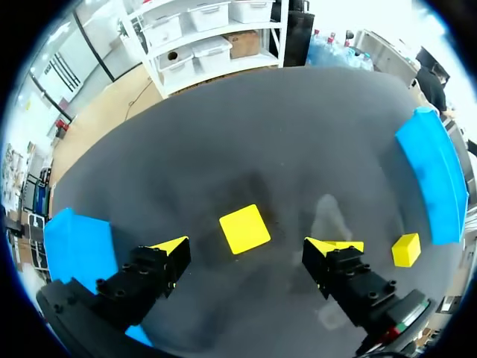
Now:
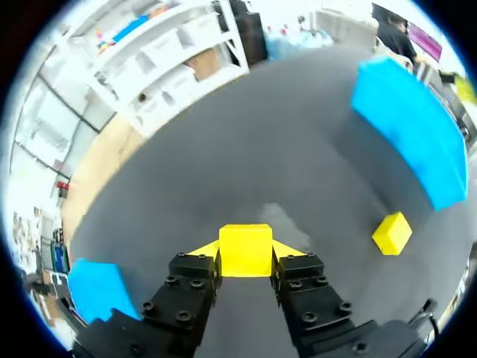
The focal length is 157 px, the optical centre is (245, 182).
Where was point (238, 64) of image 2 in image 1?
[276, 55]
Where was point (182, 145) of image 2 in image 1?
[243, 109]
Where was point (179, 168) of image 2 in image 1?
[237, 131]
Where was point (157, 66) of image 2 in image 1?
[197, 31]
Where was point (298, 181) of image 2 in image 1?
[352, 183]
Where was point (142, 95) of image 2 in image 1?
[174, 54]
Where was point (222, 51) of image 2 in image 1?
[263, 38]
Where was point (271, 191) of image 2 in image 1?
[331, 185]
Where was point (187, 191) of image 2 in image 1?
[243, 158]
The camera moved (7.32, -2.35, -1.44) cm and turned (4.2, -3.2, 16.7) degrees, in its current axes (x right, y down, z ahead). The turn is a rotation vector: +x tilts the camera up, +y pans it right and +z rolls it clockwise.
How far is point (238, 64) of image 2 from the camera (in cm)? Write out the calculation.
Same point in image 1: (276, 55)
Lens distortion: too large to triangulate
Estimated depth ≈ 130.8 cm
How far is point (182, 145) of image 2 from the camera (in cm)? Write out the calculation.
Same point in image 1: (243, 109)
Lens distortion: too large to triangulate
Estimated depth ≈ 21.0 cm
